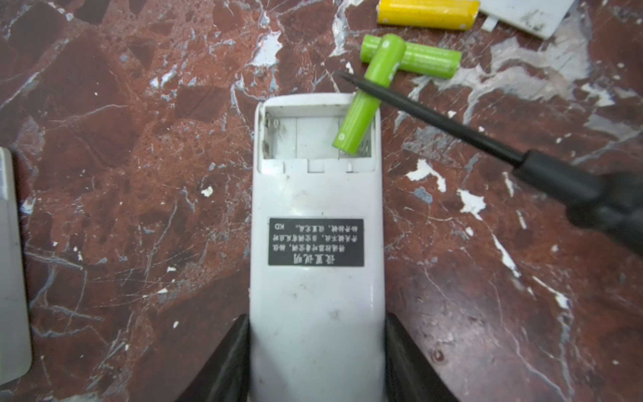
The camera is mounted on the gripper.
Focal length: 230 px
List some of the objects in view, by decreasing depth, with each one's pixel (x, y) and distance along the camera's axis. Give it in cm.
- green battery: [421, 59]; 10.0 cm
- green battery: [387, 57]; 9.2 cm

